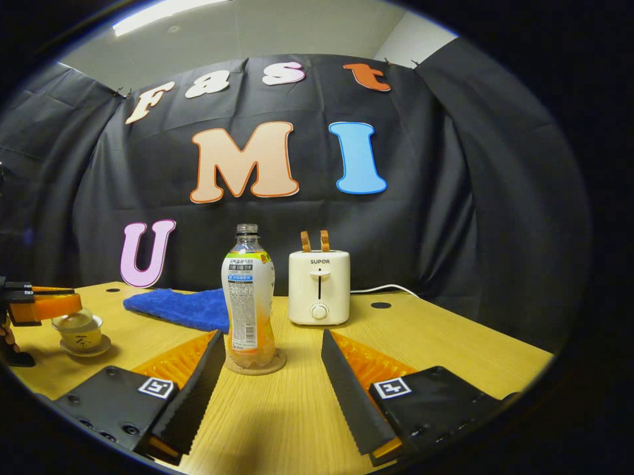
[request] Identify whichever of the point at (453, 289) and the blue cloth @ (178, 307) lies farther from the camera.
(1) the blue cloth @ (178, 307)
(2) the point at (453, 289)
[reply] 2
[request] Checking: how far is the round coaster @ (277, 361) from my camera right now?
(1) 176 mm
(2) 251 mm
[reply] 2
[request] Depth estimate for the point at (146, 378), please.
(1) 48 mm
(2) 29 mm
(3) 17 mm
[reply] 1
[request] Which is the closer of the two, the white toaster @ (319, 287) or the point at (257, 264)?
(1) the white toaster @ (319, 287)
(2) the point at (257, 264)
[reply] 2
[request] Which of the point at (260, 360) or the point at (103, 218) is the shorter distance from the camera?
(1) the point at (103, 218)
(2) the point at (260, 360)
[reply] 2
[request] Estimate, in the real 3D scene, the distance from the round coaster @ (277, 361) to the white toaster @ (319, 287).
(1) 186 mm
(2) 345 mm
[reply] 1
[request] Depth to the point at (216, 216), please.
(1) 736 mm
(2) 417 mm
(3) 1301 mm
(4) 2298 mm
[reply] 1
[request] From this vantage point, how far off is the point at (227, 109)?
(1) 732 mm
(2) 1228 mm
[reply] 1
